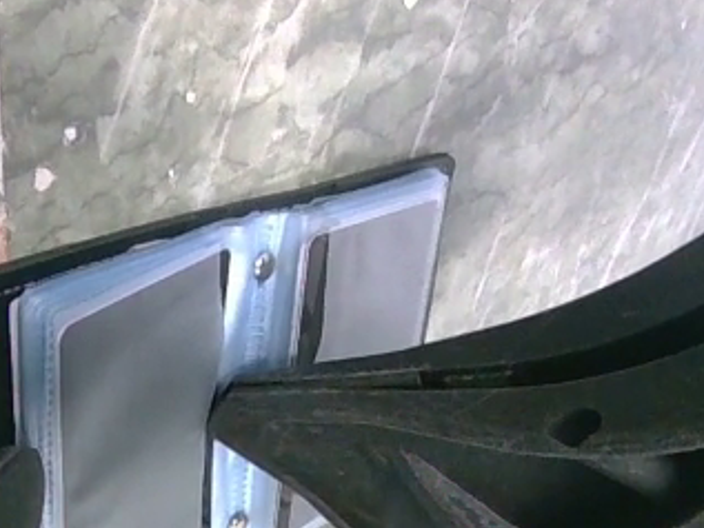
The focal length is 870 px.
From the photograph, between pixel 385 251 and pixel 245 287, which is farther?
pixel 385 251

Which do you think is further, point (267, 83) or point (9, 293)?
point (267, 83)

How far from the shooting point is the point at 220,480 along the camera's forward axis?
20.3 centimetres

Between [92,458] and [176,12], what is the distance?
0.272 feet

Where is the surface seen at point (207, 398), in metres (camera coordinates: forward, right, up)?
(0.190, -0.032, -0.030)

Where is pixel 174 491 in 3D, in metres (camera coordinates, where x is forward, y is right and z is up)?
(0.187, -0.039, -0.051)

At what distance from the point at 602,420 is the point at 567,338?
0.023 m

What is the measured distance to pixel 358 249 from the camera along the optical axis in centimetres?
21.4

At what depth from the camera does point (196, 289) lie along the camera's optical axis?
17.5 cm

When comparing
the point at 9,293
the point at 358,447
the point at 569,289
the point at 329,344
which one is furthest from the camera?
the point at 569,289

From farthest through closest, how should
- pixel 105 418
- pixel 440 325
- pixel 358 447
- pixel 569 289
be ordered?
pixel 569 289 → pixel 440 325 → pixel 358 447 → pixel 105 418

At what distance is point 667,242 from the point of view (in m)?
0.512

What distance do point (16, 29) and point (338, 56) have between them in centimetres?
8.5

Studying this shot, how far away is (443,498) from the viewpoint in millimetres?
123

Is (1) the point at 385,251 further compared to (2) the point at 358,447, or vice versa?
(1) the point at 385,251

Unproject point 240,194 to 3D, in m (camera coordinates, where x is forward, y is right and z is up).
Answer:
(0.188, -0.024, 0.015)

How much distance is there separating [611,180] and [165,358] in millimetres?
270

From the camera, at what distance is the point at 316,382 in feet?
0.616

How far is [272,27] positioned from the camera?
0.181 meters

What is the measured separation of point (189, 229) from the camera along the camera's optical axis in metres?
0.175

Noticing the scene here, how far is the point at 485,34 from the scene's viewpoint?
0.256 meters
